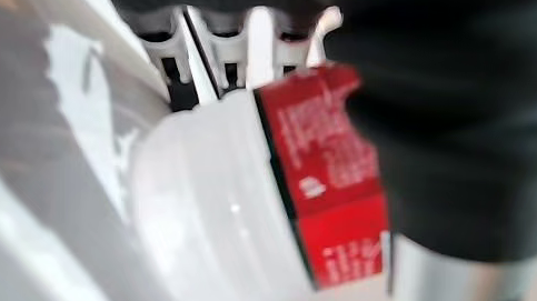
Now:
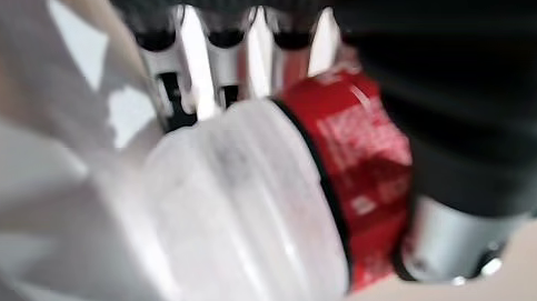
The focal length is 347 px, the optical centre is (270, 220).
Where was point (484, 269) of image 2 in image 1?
on the gripper
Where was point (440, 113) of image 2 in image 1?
on the gripper
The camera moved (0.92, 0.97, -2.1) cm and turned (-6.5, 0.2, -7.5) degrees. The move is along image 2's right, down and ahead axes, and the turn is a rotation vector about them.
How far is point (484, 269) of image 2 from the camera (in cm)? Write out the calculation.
In image 1: it moves with the camera, so can't triangulate
Estimated depth ≈ 8.5 cm
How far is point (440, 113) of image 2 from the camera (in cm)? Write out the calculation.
In image 1: it moves with the camera, so can't triangulate
Estimated depth ≈ 5.5 cm
